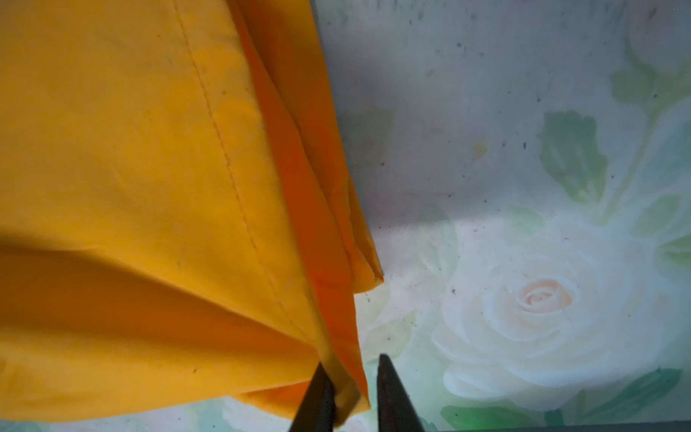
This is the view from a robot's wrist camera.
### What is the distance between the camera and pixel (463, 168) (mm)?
130

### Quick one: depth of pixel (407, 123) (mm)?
126

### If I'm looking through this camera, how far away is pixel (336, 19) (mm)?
116

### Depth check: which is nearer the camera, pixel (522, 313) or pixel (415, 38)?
pixel (415, 38)

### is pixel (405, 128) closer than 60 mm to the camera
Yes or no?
no

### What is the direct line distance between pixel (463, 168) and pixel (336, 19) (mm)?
89

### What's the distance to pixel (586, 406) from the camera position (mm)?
166

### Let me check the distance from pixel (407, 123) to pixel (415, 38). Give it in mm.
34

